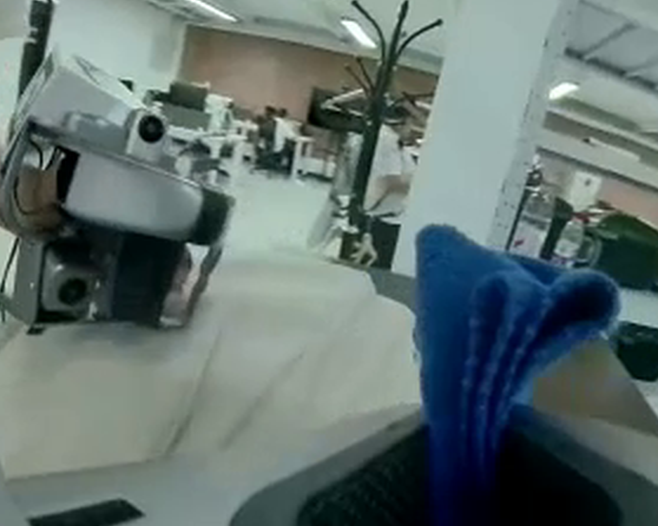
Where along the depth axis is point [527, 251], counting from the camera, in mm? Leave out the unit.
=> 903
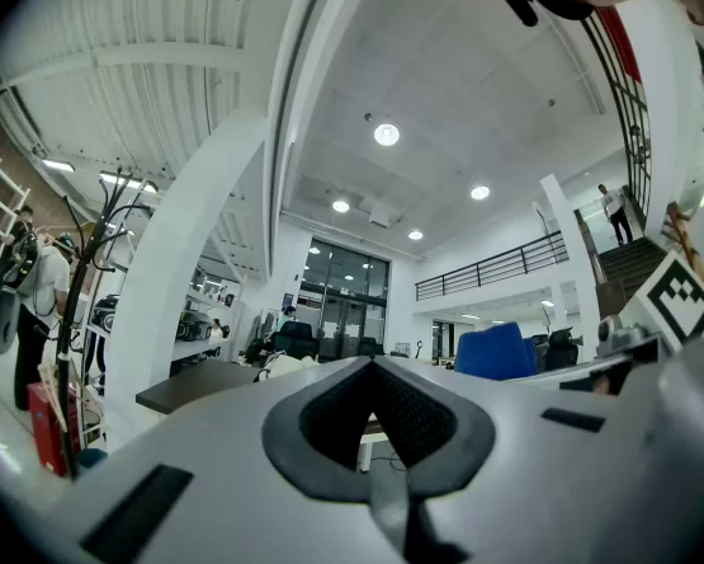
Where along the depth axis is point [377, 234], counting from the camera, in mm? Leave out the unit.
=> 7791
